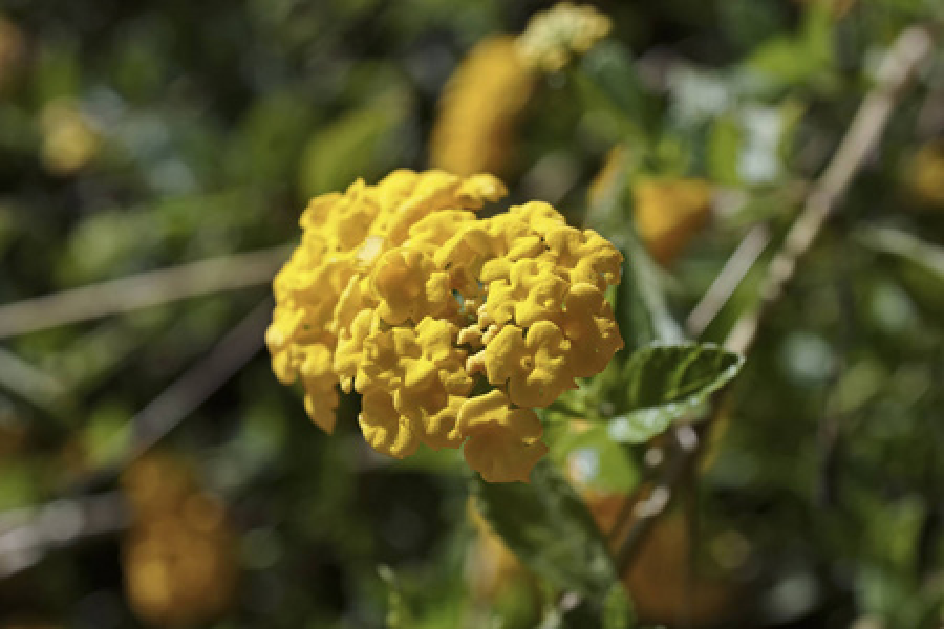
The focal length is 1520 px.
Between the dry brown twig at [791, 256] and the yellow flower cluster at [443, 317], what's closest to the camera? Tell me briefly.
the yellow flower cluster
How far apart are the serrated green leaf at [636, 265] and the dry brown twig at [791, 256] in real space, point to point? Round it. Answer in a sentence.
I'd say 3 cm.
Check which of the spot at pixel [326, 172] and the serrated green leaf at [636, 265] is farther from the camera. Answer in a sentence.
It's the spot at pixel [326, 172].
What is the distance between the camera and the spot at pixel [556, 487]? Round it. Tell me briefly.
16 cm or so.
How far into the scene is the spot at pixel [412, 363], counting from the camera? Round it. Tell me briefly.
Around 14 cm.
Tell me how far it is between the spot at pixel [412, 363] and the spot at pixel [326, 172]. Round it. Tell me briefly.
About 11 cm, straight-line.
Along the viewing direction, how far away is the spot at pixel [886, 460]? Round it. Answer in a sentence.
It's about 21 cm away.
